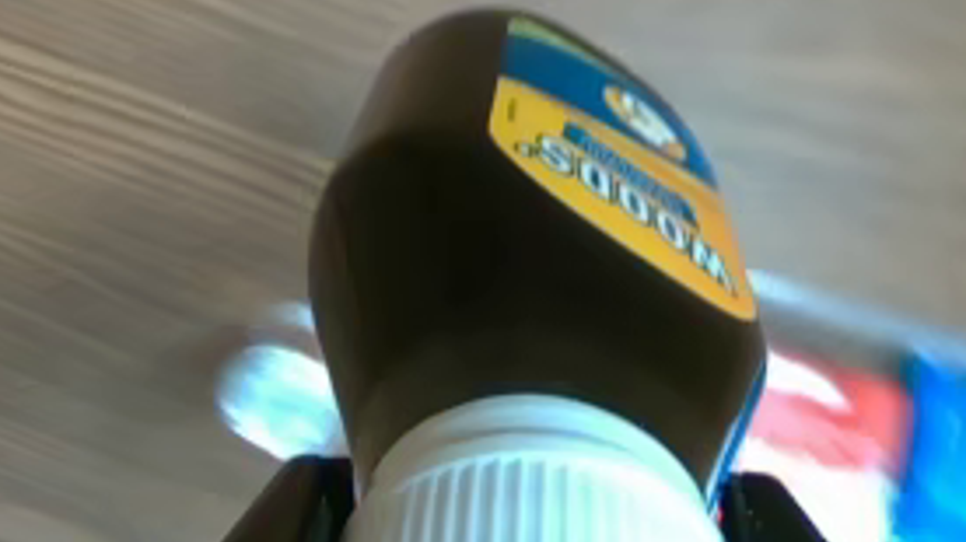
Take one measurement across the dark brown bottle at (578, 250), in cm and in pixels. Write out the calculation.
Real size ~ 4.5 cm
Opposite edges: (313, 242), (737, 255)
Size in pixels = sqrt((737 - 313)**2 + (255 - 242)**2) = 424 px
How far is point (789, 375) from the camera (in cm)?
43.5
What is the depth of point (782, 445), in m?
0.430
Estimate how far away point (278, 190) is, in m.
0.448
